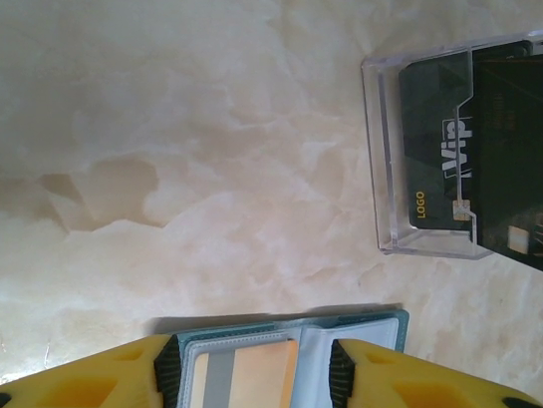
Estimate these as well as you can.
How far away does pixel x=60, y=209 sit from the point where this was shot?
approx. 131 mm
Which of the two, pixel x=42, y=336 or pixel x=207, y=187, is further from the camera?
pixel x=207, y=187
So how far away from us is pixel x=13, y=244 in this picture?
approx. 124 mm
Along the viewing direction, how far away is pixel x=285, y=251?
approx. 188 mm
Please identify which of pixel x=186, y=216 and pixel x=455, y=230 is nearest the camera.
pixel x=186, y=216
